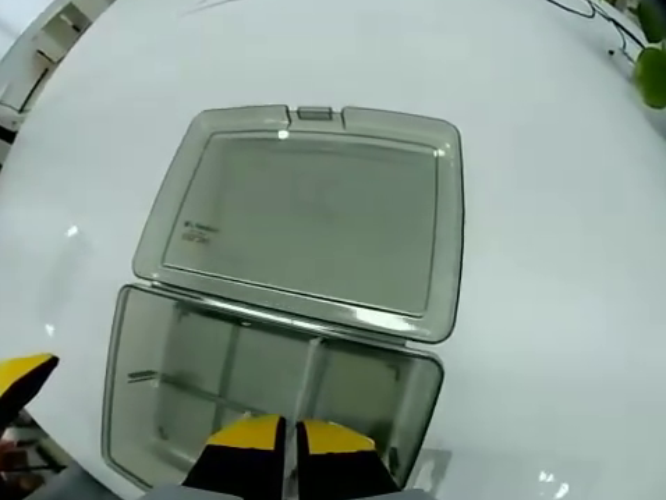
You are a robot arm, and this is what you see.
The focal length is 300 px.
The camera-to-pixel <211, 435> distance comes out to 14.4 cm.
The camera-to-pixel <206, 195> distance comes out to 15.7 cm.
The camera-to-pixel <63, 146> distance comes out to 24.8 cm.
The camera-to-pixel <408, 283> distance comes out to 13.0 cm.
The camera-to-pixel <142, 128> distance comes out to 21.9 cm.
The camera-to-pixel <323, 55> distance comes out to 21.1 cm.
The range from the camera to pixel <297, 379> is 14.9 cm.
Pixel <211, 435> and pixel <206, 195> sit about 14.6 cm from each other.
